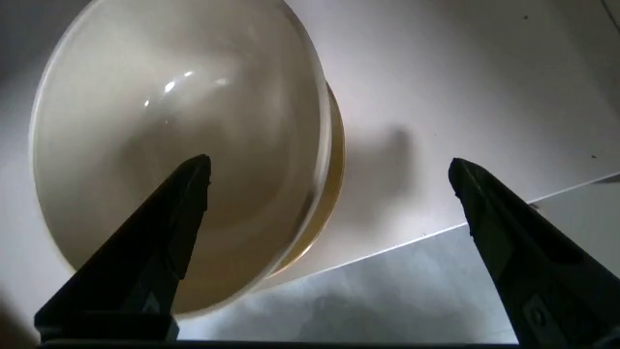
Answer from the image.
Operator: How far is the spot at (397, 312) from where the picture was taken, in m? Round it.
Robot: Estimated at 0.56 m.
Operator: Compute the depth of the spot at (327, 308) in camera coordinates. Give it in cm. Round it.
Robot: 59 cm from the camera.
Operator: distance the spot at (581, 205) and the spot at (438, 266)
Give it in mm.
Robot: About 231 mm, straight-line.
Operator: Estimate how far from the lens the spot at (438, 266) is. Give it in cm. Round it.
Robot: Depth: 54 cm.
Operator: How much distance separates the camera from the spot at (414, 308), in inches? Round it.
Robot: The depth is 22 in.
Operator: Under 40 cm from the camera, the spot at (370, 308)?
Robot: No
